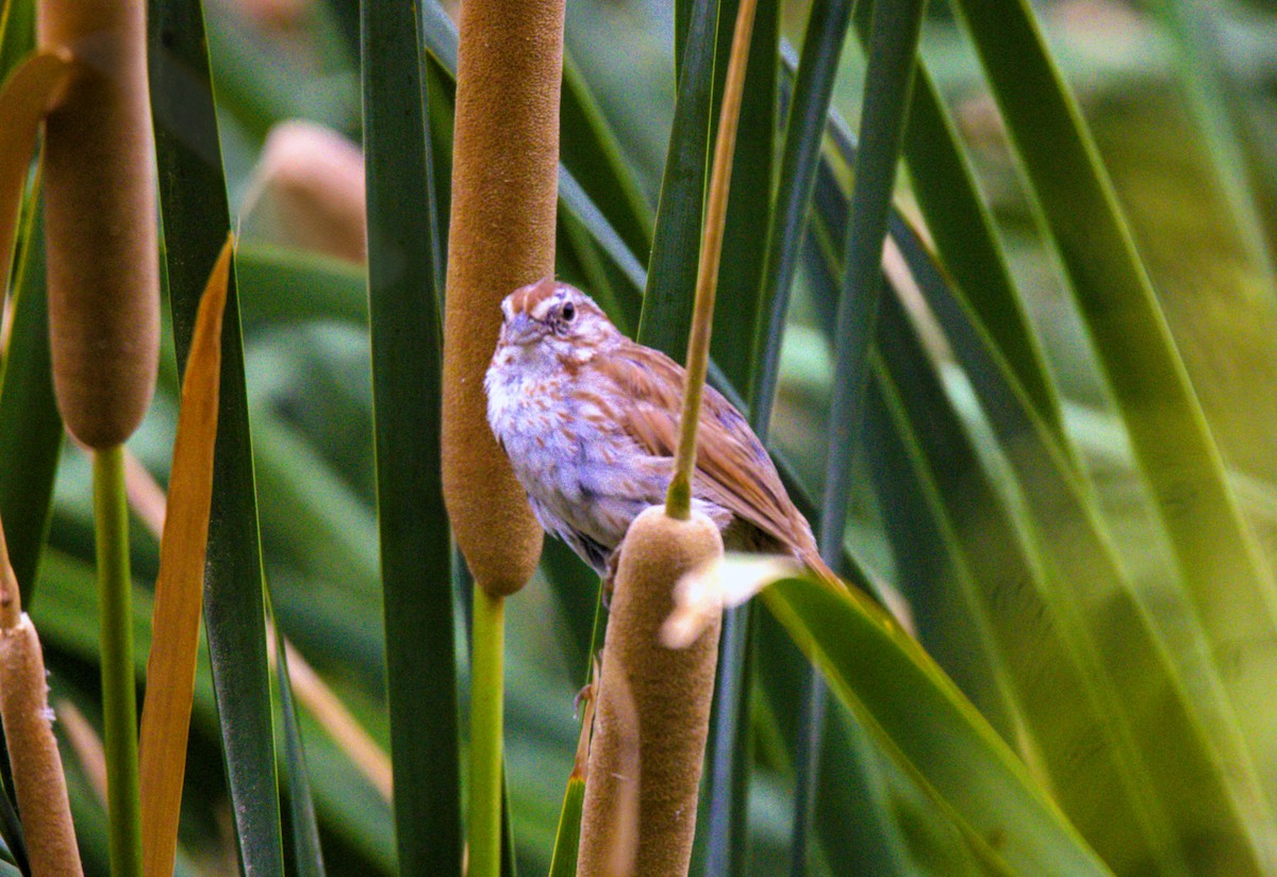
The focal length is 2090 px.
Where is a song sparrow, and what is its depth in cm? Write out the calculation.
Position in the image: (622, 434)
Edges: (497, 345), (834, 580)
Span in pixels = √((834 - 497)² + (580 - 345)²) = 411 px
Physical span ≈ 11.0 cm
Depth = focal length · physical span / span in pixels = 2090 · 11.0 / 411 = 55.9 cm
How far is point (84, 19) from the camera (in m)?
0.38
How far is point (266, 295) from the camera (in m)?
0.67
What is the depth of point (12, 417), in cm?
46.7
